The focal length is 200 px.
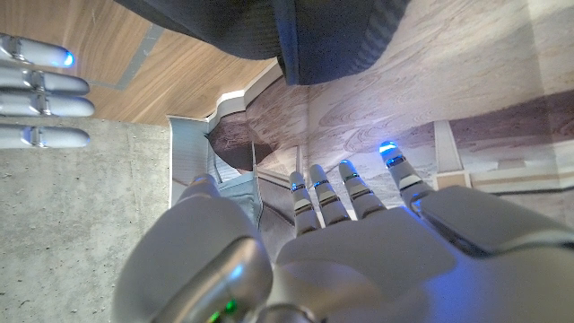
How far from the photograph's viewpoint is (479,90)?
0.588ft

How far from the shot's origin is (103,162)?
59.9cm

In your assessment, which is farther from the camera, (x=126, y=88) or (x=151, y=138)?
(x=151, y=138)

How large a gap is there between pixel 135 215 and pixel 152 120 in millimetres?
292

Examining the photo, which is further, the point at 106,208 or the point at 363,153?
the point at 106,208

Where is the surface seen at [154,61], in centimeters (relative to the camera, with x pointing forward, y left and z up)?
(38.5, 25.8, 19.6)

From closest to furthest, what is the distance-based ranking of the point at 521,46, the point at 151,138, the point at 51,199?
the point at 521,46
the point at 51,199
the point at 151,138

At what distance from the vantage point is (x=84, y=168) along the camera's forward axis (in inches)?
22.21

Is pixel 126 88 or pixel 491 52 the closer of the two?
pixel 491 52

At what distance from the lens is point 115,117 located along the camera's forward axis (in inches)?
23.94

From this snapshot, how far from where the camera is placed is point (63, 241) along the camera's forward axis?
20.25 inches

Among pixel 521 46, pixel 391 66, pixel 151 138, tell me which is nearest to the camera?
pixel 521 46

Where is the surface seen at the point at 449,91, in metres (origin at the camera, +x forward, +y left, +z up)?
(0.192, -0.156, 0.070)

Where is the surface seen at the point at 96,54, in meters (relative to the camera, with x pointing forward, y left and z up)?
(0.341, 0.328, 0.185)

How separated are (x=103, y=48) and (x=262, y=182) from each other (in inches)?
13.67

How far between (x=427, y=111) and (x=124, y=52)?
47.3 centimetres

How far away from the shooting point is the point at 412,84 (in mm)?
211

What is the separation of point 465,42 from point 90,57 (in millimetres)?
539

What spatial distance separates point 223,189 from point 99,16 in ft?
1.41

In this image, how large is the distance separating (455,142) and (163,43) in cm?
44.5

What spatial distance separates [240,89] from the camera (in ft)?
1.77

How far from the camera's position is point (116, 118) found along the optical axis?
60.9cm

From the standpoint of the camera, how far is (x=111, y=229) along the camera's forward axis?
1.940ft
